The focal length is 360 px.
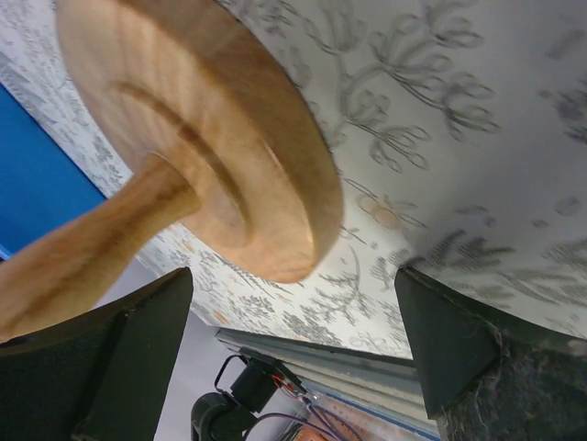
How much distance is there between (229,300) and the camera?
0.43 meters

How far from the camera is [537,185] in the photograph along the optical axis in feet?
0.28

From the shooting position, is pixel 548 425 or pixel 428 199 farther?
pixel 428 199

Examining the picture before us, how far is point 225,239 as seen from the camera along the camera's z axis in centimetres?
17.7

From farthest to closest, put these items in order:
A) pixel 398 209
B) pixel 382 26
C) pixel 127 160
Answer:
pixel 127 160
pixel 398 209
pixel 382 26

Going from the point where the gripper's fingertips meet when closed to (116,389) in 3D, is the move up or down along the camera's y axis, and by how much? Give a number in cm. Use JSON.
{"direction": "down", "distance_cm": 2.2}

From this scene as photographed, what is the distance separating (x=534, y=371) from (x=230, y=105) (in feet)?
0.32

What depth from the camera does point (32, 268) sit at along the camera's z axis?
124mm

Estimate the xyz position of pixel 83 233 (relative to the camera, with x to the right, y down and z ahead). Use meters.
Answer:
(-0.080, 0.003, 0.135)

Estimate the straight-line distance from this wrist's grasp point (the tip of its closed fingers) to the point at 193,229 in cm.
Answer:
7.7

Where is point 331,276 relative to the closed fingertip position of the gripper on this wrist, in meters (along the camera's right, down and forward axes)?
(0.020, 0.010, 0.049)

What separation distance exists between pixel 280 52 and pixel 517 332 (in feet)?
0.32

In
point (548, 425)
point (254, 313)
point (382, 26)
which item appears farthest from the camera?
point (254, 313)

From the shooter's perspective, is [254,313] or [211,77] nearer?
[211,77]

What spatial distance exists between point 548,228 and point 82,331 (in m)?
0.12

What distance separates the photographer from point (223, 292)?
428mm

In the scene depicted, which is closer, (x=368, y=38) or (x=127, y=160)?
(x=368, y=38)

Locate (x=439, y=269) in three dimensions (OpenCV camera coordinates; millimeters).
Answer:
(53, 17, 134)

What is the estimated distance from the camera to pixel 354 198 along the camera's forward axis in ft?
0.45

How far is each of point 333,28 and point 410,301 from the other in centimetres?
9.5

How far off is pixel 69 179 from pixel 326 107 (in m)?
0.45

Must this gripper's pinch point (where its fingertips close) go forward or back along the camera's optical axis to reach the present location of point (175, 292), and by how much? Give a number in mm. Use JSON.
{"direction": "back", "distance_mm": 21}

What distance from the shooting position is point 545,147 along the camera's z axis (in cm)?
7.9

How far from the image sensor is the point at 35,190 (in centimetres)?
41.8

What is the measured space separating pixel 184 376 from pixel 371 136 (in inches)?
34.08

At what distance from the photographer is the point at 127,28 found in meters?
0.11

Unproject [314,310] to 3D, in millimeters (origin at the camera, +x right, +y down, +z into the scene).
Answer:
(13, 61, 259)
